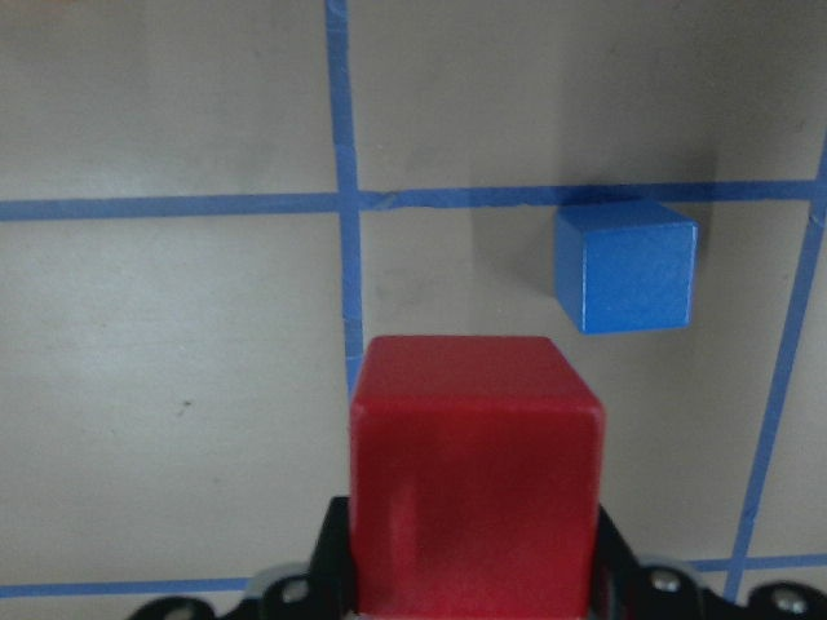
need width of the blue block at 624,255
63 mm

